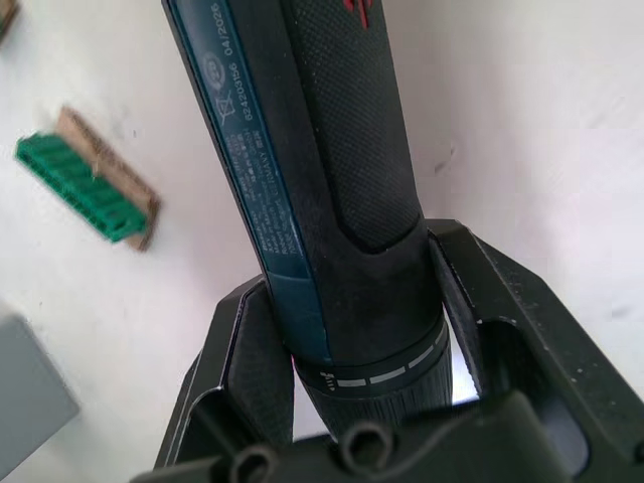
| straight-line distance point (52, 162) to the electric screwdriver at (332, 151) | 10.8 cm |
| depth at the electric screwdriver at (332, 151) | 6.5 cm |
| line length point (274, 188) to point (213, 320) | 3.1 cm |
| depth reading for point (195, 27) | 6.0 cm |
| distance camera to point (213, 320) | 7.9 cm |
